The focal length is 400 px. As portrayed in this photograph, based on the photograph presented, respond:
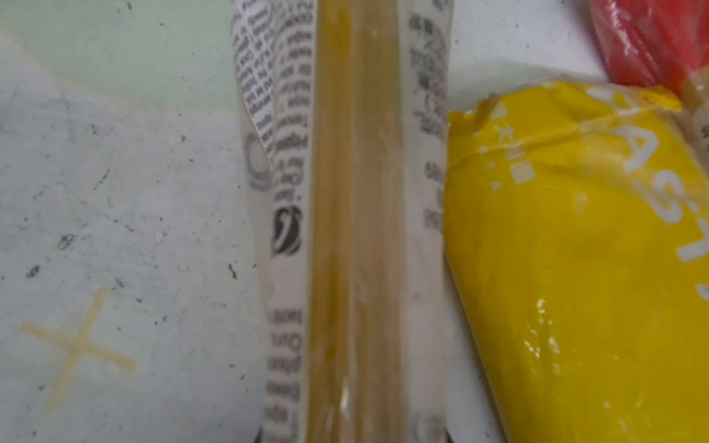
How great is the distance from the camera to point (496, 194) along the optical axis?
10.5cm

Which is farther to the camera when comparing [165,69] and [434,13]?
[165,69]

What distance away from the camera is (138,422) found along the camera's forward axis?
11.2cm

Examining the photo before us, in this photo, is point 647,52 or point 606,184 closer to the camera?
point 606,184

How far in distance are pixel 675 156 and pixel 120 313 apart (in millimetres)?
165

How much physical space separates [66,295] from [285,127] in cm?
9.7

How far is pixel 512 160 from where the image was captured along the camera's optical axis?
10.6 centimetres

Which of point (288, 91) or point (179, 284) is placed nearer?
point (288, 91)

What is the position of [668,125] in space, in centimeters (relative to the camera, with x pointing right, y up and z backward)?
(9.3, 2.7, -11.8)

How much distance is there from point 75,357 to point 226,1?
0.118 metres

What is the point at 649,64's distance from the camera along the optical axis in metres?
0.127

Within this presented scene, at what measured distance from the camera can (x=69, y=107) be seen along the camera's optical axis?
0.128 meters

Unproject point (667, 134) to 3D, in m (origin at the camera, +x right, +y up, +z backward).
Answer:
(0.091, 0.024, -0.115)

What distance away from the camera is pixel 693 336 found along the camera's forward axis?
3.80 inches

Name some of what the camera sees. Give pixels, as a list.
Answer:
- clear spaghetti bag (353,194)

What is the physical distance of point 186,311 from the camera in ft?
0.389

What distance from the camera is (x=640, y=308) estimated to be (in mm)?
98

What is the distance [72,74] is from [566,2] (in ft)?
0.595
